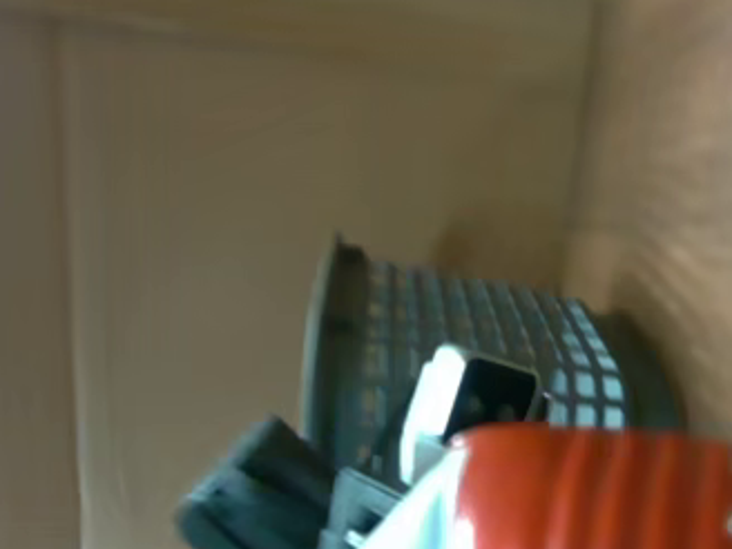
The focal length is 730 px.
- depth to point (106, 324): 95.7 cm
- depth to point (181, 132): 91.2 cm
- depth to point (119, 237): 94.0 cm
